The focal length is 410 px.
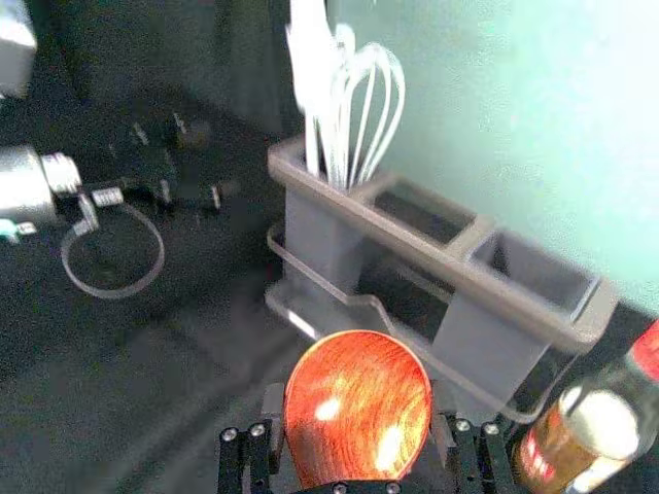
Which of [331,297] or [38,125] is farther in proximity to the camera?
[38,125]

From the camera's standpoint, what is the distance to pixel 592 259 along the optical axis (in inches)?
29.78

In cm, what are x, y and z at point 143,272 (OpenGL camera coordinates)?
(-19.4, -2.6, -42.3)

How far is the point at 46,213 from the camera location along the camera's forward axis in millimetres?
308

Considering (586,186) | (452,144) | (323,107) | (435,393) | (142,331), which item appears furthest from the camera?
(452,144)

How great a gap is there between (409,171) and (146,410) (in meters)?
0.739

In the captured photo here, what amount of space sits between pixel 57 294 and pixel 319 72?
0.334m

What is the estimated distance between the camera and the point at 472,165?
2.654 feet

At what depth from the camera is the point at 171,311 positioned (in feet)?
1.281

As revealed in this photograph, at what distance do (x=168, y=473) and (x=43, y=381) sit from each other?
13.7 centimetres

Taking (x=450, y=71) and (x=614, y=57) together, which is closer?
(x=614, y=57)

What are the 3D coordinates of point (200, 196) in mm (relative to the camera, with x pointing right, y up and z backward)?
(-119, 48, -374)

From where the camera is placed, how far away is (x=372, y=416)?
157mm

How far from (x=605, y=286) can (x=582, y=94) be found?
0.536 m

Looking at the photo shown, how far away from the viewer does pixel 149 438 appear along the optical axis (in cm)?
30.4

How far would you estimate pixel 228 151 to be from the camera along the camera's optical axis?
603mm

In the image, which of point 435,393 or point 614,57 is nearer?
point 435,393

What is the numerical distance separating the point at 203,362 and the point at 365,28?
2.364 ft

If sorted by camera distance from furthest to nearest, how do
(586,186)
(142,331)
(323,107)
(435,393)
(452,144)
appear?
(452,144), (586,186), (142,331), (323,107), (435,393)

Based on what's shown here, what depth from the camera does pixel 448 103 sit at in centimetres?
77.4

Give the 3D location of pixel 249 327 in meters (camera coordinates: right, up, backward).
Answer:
(-0.075, -0.076, -0.384)

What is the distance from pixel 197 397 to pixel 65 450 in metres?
0.096

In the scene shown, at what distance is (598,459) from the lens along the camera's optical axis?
234 mm
